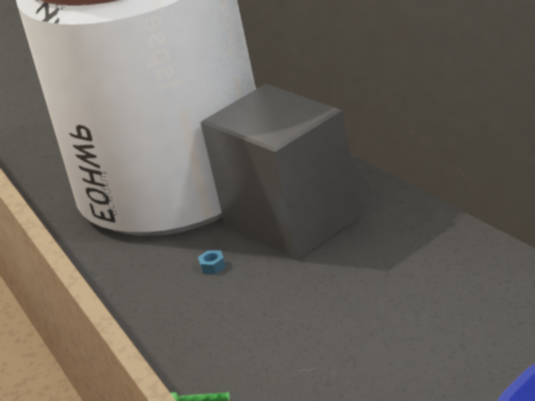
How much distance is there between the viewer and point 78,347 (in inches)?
19.50

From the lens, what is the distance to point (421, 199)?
61.6 centimetres

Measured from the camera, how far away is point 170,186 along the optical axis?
61.0cm

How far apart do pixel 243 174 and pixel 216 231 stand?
41mm

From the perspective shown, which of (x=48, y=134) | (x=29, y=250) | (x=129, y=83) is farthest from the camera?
(x=48, y=134)

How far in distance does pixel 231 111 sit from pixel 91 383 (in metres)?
0.148

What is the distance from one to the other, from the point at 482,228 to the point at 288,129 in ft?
0.288

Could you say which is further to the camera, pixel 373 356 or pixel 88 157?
pixel 88 157

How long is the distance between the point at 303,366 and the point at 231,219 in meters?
0.101

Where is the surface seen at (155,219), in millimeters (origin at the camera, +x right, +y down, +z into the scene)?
(-47, 8, 619)

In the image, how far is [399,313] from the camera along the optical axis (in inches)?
21.70

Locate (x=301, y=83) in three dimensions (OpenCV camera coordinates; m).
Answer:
(0.024, -0.082, 1.030)

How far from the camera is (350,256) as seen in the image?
0.589 meters

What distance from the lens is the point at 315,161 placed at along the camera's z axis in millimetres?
583

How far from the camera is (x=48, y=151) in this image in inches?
28.13

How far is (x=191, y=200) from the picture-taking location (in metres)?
0.616

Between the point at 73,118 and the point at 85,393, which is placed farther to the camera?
the point at 73,118

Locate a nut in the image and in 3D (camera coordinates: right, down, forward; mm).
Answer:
(211, 261), at (-22, 25, 595)
